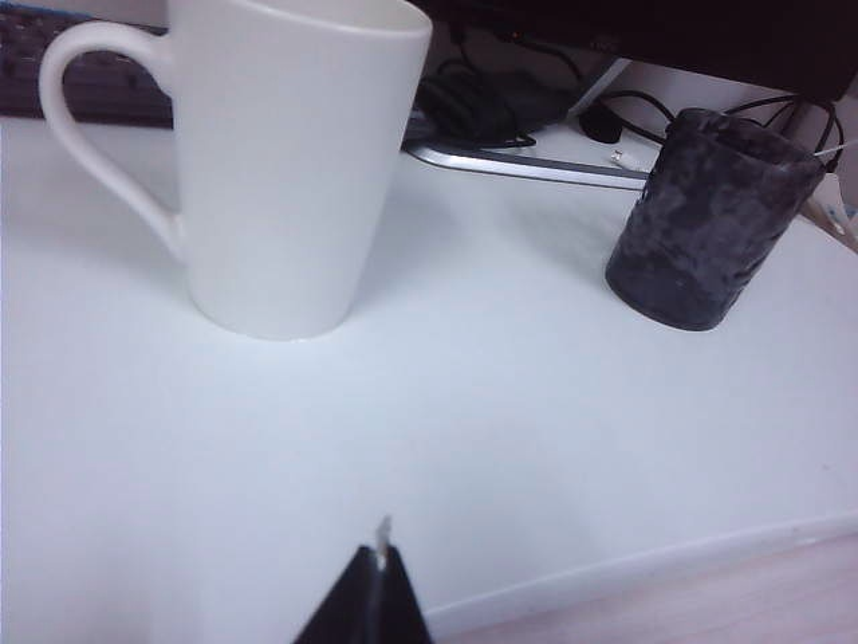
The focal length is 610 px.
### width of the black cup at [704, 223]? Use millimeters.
approximately 71 mm

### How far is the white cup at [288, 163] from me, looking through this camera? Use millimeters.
approximately 197 mm

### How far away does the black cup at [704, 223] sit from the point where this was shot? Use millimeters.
approximately 304 mm

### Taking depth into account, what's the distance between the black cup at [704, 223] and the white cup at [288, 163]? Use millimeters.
approximately 210 mm

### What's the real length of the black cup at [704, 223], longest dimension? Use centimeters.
approximately 12 cm

